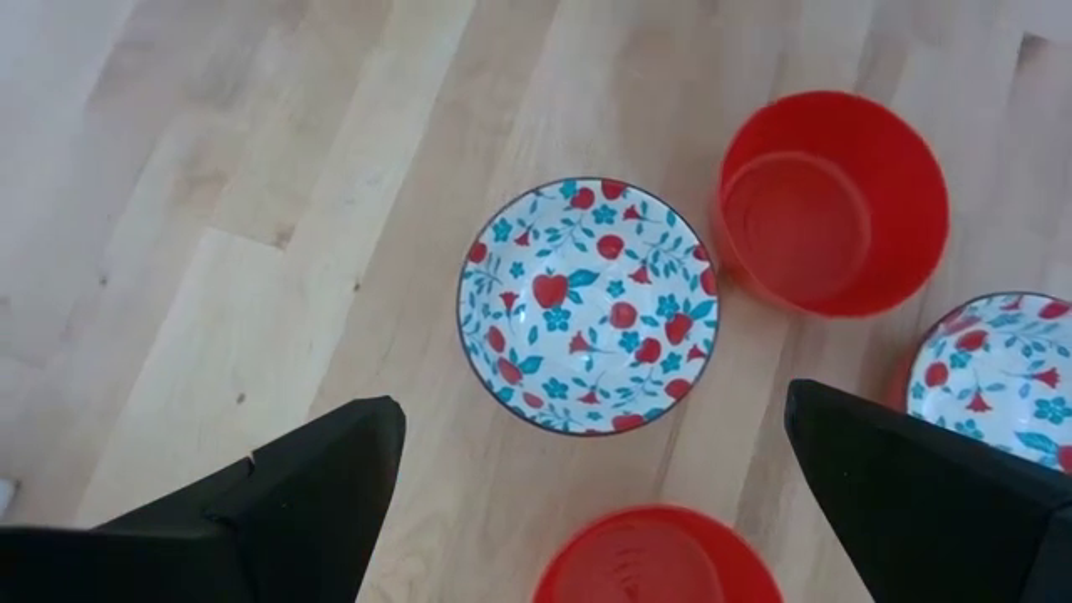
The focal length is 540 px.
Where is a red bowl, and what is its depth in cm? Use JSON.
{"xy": [831, 203], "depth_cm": 31.4}
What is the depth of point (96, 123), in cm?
30.5
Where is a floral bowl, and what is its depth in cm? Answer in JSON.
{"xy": [590, 298], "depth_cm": 29.3}
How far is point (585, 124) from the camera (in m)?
0.317
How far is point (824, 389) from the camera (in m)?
0.098
